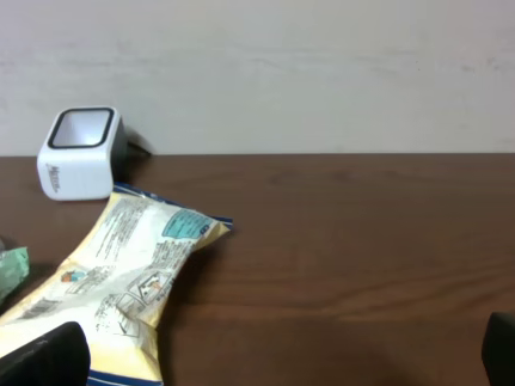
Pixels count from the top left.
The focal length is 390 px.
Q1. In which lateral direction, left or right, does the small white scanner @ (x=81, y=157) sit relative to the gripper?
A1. left

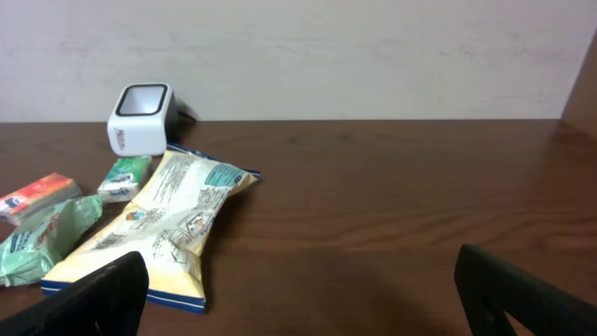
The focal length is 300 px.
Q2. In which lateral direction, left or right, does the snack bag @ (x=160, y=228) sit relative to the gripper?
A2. left

